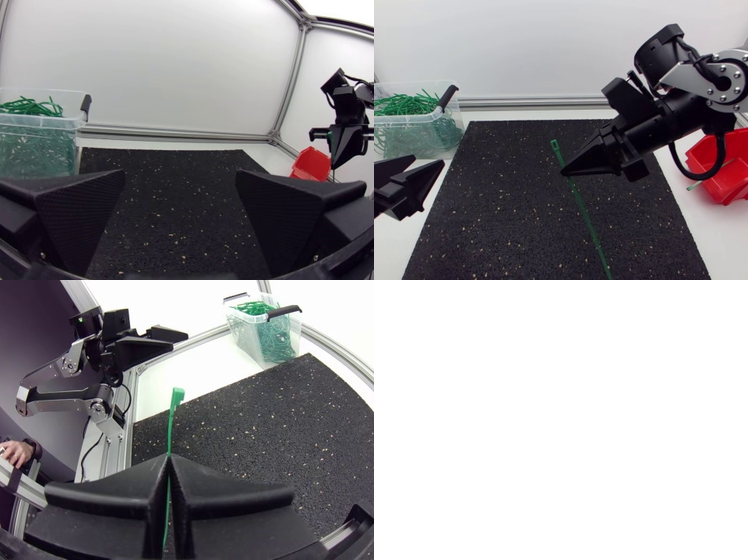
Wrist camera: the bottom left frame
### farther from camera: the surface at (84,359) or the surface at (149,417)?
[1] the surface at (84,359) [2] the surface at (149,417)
2

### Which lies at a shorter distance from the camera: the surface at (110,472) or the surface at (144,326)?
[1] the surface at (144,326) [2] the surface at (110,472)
2

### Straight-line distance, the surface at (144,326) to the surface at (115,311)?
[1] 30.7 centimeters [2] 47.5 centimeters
2

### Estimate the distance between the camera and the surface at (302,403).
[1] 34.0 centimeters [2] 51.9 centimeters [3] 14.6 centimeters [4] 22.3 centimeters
1

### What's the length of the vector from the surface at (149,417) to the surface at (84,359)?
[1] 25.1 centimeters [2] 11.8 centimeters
1

